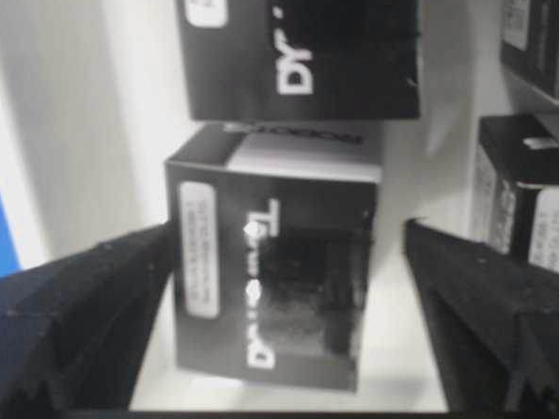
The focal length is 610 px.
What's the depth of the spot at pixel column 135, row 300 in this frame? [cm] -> ~12.9 cm
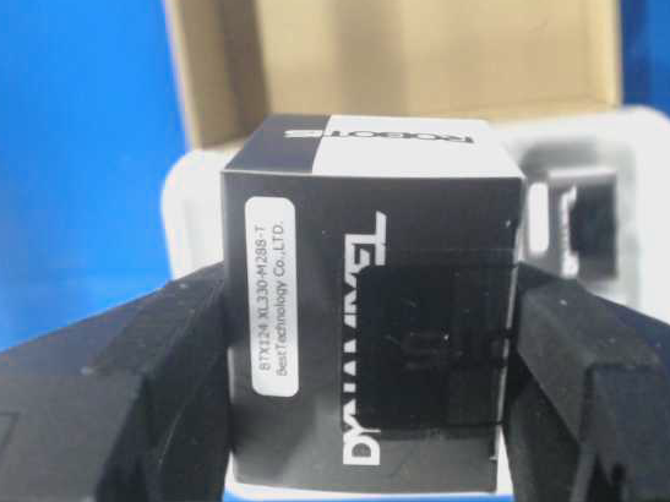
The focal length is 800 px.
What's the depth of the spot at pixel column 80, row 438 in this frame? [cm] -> ~8.1 cm
